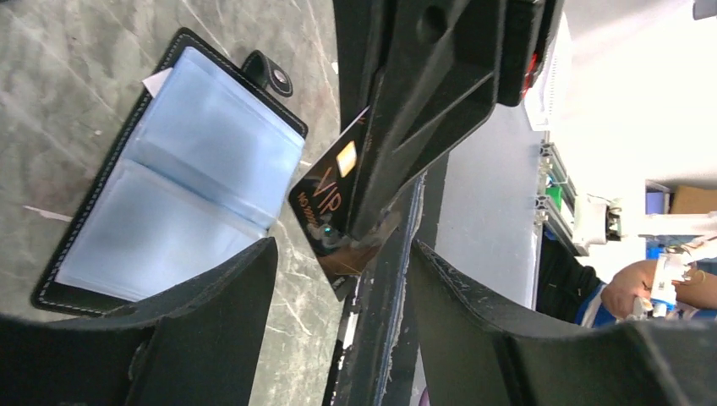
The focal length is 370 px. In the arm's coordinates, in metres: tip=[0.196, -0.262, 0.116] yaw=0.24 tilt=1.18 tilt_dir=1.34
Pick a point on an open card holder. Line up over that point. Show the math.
Open card holder: pixel (173, 182)
Going straight down, the gripper lands at: (342, 248)
Gap right in the picture ≈ -0.031 m
Gap up in the picture ≈ 0.031 m
Picture right, in the arm's axes = (cos(yaw), sin(yaw)) = (cos(0.24), sin(0.24)) = (0.971, 0.238)
Picture up, in the arm's axes = (-sin(yaw), cos(yaw)) = (-0.238, 0.971)
Move = gap right × picture right + gap up × picture up = -0.031 × (0.971, 0.238) + 0.031 × (-0.238, 0.971) = (-0.037, 0.023) m
Goal = tip + move = (0.196, -0.262) + (-0.037, 0.023) = (0.159, -0.239) m
Length of the move = √((-0.037)² + 0.023²) = 0.044 m
Already lined up (within 0.02 m)? 0.044 ≥ 0.02, so no
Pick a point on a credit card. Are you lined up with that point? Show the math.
Credit card: pixel (325, 203)
Going straight down, the gripper lands at: (342, 248)
Gap right in the picture ≈ -0.024 m
Gap up in the picture ≈ 0.015 m
Picture right, in the arm's axes = (cos(yaw), sin(yaw)) = (cos(0.24), sin(0.24)) = (0.971, 0.238)
Picture up, in the arm's axes = (-sin(yaw), cos(yaw)) = (-0.238, 0.971)
Move = gap right × picture right + gap up × picture up = -0.024 × (0.971, 0.238) + 0.015 × (-0.238, 0.971) = (-0.027, 0.009) m
Goal = tip + move = (0.196, -0.262) + (-0.027, 0.009) = (0.169, -0.253) m
Length of the move = √((-0.027)² + 0.009²) = 0.028 m
Lined up (within 0.02 m)? 0.028 ≥ 0.02, so no
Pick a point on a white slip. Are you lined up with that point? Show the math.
White slip: pixel (156, 82)
Going straight down, the gripper lands at: (342, 248)
Gap right in the picture ≈ -0.042 m
Gap up in the picture ≈ 0.084 m
Picture right, in the arm's axes = (cos(yaw), sin(yaw)) = (cos(0.24), sin(0.24)) = (0.971, 0.238)
Picture up, in the arm's axes = (-sin(yaw), cos(yaw)) = (-0.238, 0.971)
Move = gap right × picture right + gap up × picture up = -0.042 × (0.971, 0.238) + 0.084 × (-0.238, 0.971) = (-0.061, 0.072) m
Goal = tip + move = (0.196, -0.262) + (-0.061, 0.072) = (0.135, -0.190) m
Length of the move = √((-0.061)² + 0.072²) = 0.094 m
Lined up (within 0.02 m)? 0.094 ≥ 0.02, so no
